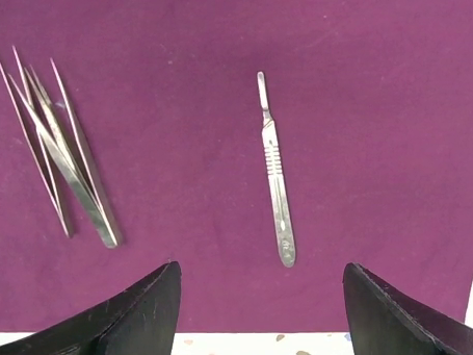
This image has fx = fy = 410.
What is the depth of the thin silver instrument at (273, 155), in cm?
28.4
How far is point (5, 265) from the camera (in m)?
0.331
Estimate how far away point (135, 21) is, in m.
0.238
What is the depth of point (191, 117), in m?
0.260
